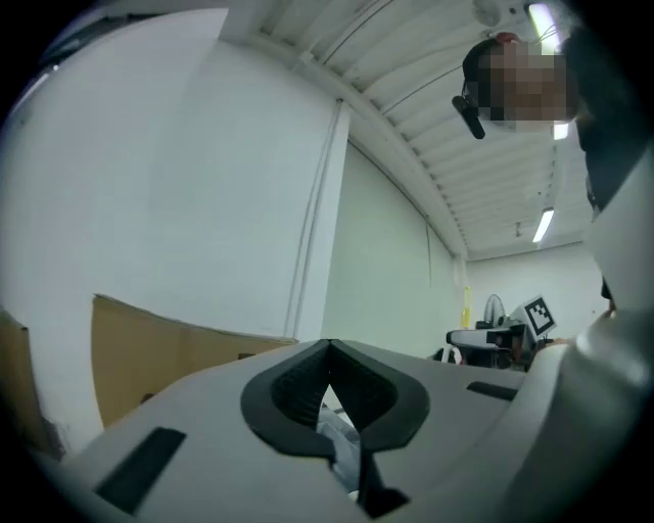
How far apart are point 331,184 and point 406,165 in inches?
54.85

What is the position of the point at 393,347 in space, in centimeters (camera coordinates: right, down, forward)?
(56.0, 73.0, 113.3)

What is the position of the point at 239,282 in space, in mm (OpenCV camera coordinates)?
(-267, 64, 427)

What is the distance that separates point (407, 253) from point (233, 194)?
1587 millimetres

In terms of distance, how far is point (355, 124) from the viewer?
114.1cm

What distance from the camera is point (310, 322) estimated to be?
0.50 m

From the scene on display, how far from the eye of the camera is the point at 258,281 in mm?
462

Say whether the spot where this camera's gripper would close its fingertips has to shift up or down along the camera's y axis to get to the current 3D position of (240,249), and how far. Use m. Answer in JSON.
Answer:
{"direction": "up", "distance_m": 0.090}

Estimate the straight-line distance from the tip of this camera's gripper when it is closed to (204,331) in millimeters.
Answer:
401

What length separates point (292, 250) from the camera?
555mm

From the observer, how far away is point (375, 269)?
3.690 feet

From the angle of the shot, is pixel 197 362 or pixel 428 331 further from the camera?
pixel 428 331

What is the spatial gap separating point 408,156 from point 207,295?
2097 millimetres

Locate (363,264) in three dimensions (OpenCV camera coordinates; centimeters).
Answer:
(24.9, 1.9, 104.8)

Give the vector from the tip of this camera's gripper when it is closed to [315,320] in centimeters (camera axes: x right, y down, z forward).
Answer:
(-5.1, 15.4, 40.6)

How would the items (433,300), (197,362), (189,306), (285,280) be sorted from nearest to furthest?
1. (197,362)
2. (189,306)
3. (285,280)
4. (433,300)

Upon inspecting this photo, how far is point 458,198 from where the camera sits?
79.41 inches

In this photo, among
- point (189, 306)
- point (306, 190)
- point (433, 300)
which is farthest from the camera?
point (433, 300)

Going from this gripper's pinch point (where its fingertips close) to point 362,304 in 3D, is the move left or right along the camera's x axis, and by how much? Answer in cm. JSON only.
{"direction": "right", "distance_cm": 22.2}

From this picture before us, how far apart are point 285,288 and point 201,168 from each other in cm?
51.3

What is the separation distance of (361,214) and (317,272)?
76.7 centimetres

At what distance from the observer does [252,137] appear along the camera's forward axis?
0.51 meters

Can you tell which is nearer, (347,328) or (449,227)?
(347,328)

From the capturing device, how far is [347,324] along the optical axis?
2.894ft

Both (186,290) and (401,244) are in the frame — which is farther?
(401,244)

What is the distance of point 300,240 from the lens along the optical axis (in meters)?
0.58

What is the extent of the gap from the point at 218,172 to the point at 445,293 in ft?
10.45
